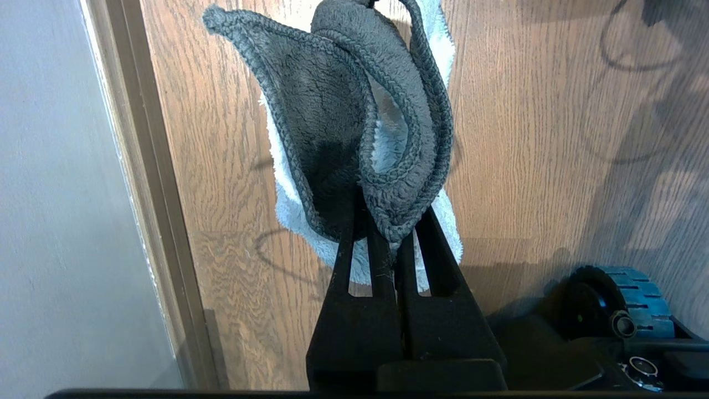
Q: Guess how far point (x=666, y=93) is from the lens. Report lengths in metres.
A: 0.434 metres.
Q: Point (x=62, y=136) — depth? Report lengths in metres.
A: 0.333 metres.
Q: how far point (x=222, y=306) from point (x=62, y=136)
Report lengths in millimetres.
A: 351 millimetres.
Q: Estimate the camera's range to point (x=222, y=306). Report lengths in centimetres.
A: 59.1 centimetres.
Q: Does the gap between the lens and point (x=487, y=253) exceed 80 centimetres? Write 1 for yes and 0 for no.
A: 0
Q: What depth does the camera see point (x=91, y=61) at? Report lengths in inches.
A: 14.1 inches.
